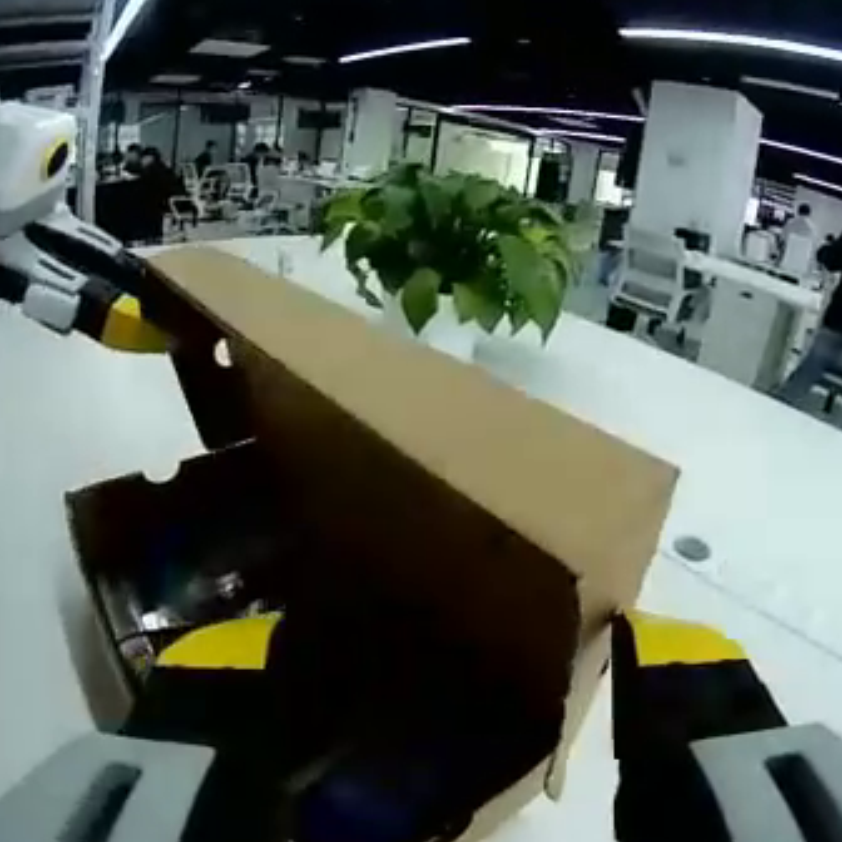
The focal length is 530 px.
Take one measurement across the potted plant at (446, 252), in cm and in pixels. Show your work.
True span ≈ 33.8 cm
Opposite edges: (337, 198), (559, 309)
Span in the image = √((559 − 337)² + (309 − 198)²) = 248 px
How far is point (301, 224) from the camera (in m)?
5.65
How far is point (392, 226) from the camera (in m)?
0.60
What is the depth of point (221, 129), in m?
5.64
